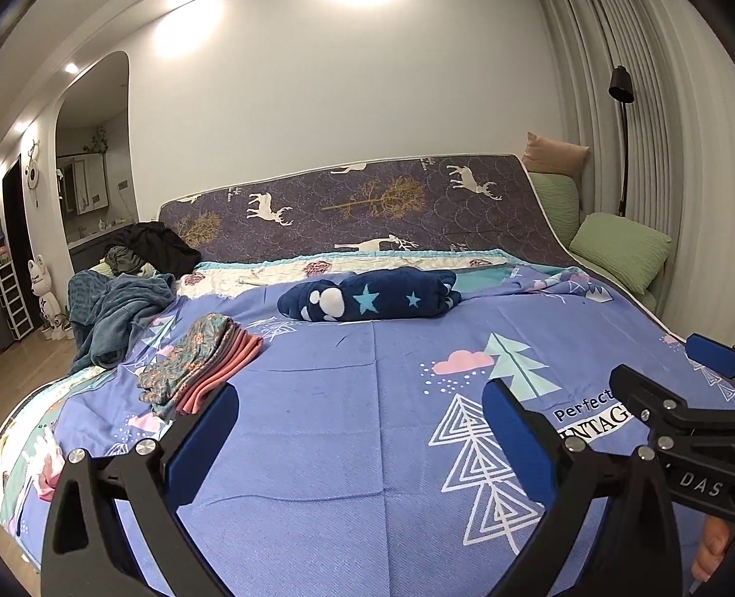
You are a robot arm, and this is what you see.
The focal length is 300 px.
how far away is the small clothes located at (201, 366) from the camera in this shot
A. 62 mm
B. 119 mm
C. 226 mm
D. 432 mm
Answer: D
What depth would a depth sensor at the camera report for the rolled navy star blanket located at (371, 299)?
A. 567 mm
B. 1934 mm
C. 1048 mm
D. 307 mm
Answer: A
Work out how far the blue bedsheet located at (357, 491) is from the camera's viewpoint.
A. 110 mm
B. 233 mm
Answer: B
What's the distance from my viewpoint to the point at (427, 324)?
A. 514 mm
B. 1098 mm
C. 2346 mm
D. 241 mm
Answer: A
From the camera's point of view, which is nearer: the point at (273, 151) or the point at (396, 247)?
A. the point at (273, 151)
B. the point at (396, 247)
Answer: B
